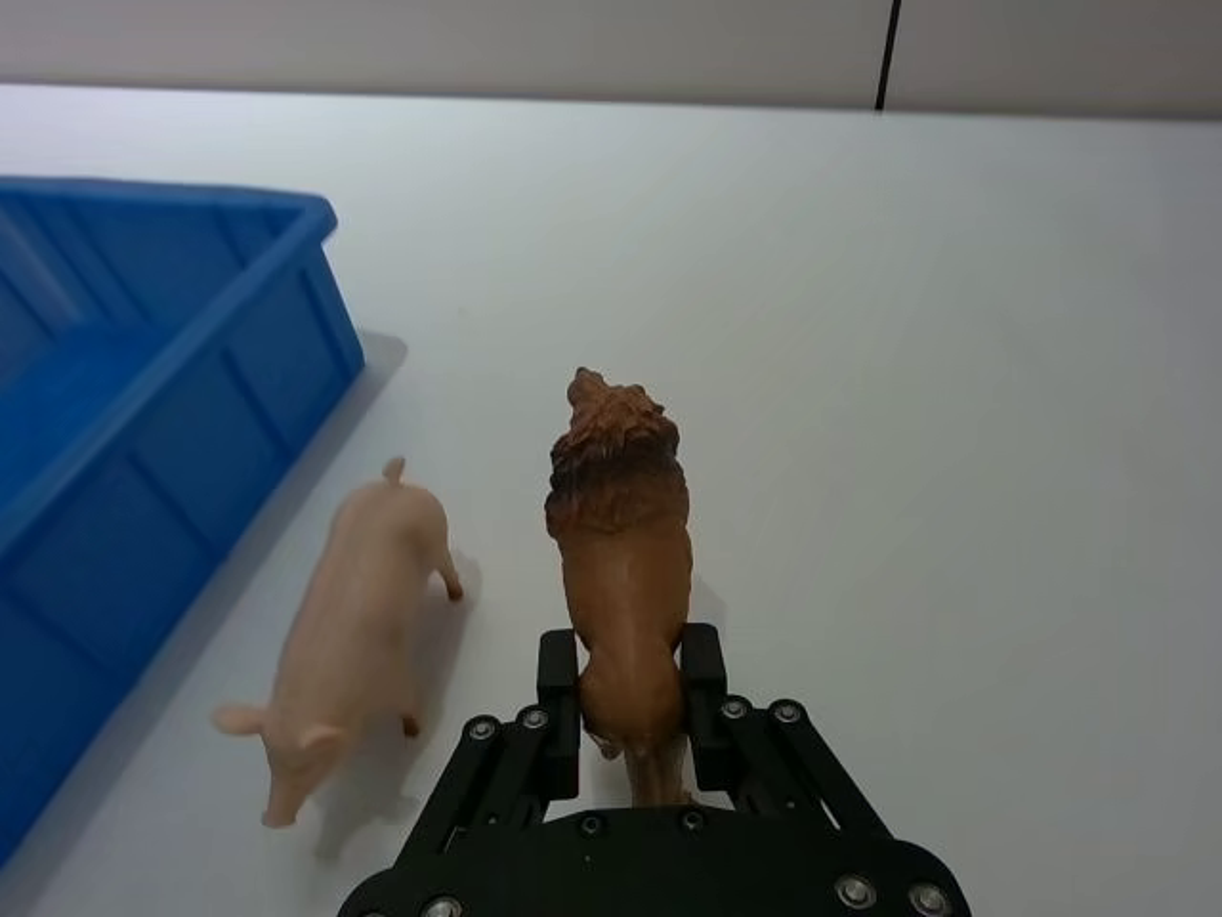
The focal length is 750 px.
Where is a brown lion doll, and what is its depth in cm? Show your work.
Position in the image: (623, 526)
Edges: (563, 591), (692, 582)
Apparent size = √((692 - 563)² + (591 - 582)²) = 129 px
True size ≈ 2.9 cm
Depth = focal length × true size / apparent size = 750 × 2.9 / 129 = 16.9 cm
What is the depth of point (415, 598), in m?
0.207
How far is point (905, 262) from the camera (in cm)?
34.3
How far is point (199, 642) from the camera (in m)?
0.240
